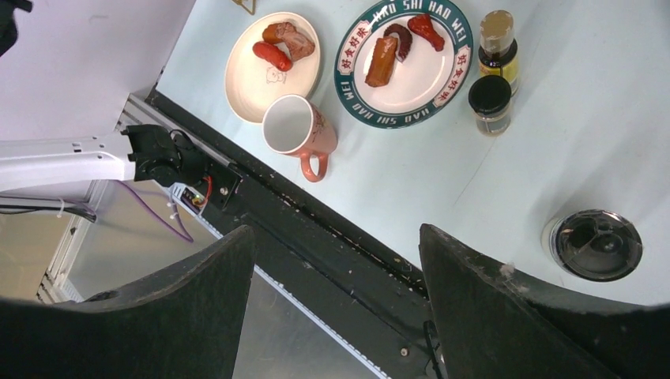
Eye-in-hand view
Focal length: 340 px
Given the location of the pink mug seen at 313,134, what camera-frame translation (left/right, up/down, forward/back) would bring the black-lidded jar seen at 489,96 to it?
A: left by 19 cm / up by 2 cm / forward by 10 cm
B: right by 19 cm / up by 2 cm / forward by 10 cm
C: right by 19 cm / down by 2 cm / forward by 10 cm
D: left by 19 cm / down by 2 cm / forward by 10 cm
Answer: D
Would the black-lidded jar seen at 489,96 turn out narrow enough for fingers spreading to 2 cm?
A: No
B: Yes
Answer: A
